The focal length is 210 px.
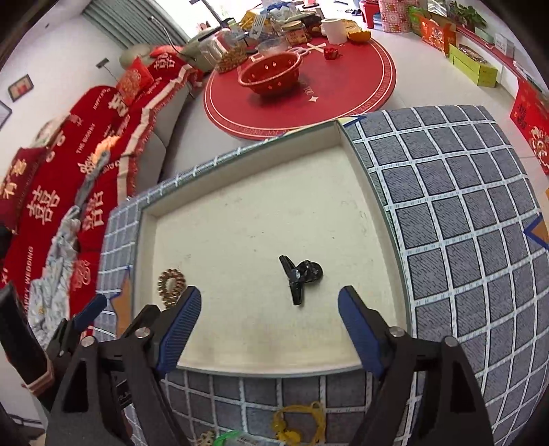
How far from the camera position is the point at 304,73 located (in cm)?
46.9

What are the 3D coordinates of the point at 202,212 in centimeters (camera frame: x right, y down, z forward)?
(-8.3, -2.8, 25.5)

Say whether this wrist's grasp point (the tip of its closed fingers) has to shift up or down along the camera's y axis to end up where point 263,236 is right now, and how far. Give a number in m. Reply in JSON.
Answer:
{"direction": "up", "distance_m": 0.034}

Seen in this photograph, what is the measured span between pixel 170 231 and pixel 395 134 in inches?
12.18

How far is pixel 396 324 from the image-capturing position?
13.3 centimetres

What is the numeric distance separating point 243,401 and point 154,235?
25.4 cm

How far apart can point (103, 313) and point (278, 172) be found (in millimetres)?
425

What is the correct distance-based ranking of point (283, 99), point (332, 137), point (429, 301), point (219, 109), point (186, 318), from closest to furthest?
point (186, 318)
point (429, 301)
point (332, 137)
point (283, 99)
point (219, 109)

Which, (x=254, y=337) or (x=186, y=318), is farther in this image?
(x=254, y=337)

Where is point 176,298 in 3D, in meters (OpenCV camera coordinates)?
(-0.107, 0.075, 0.222)

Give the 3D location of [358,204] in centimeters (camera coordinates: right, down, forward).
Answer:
(8.1, -2.7, 17.8)

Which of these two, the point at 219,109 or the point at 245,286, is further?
the point at 219,109

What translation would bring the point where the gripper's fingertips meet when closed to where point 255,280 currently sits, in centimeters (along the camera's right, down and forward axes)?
(-1.4, 0.6, 6.5)

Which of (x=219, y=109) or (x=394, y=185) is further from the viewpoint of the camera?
(x=219, y=109)

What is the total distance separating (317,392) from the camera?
0.14 metres

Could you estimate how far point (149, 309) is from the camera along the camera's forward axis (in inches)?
5.61

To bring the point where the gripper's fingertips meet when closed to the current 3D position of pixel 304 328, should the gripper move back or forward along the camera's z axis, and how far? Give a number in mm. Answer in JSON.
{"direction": "forward", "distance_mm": 32}

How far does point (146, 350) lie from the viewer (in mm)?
62

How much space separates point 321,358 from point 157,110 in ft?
5.08

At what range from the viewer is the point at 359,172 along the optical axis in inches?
6.81

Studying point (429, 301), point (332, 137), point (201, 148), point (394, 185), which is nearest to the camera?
point (429, 301)

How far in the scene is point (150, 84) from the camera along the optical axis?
123.4 cm

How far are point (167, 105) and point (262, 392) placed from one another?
1686mm

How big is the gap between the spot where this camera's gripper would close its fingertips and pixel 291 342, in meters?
0.07

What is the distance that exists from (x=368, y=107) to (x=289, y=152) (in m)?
0.29

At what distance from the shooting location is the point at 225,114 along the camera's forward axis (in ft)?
1.77

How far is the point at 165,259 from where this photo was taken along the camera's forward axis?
259 millimetres
